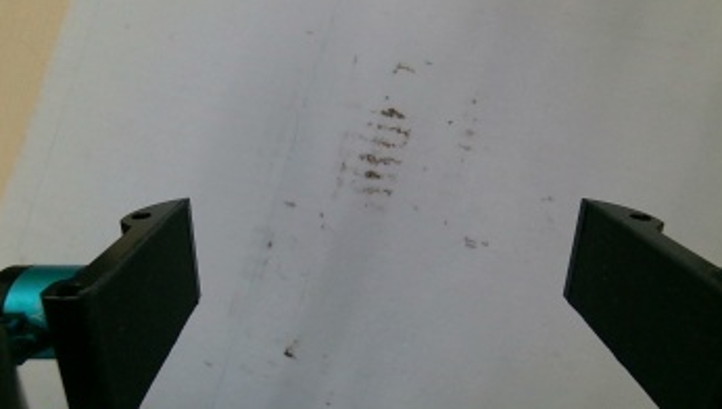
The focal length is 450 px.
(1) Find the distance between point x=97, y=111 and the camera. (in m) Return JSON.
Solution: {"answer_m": 0.334}
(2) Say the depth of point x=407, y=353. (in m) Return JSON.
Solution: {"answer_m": 0.304}
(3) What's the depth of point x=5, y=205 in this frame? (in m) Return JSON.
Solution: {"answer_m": 0.330}
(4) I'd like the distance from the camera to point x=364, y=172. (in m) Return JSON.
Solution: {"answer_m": 0.317}
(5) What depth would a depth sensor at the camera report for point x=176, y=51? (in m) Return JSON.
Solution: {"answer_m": 0.335}
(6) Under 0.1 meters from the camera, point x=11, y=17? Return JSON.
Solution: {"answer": false}
